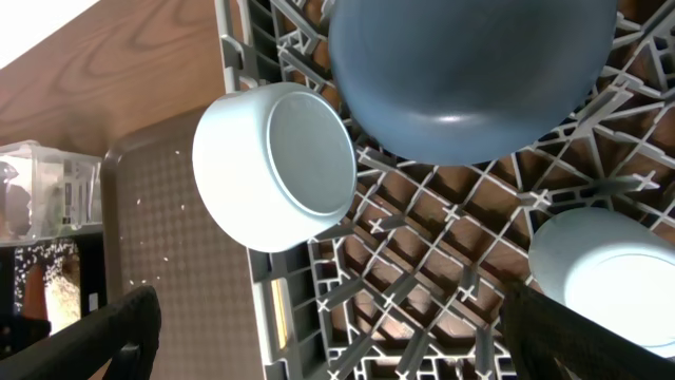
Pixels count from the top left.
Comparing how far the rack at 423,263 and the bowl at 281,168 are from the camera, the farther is the rack.
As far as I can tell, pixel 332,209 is 8.6 in from the camera.
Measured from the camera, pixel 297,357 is 11.7 in away.
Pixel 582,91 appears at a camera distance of 8.4 in.
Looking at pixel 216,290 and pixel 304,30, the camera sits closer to pixel 304,30.
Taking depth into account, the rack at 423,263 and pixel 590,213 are 5.4 in apart.
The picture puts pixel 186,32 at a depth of 18.3 in.
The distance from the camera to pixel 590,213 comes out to 8.8 in.
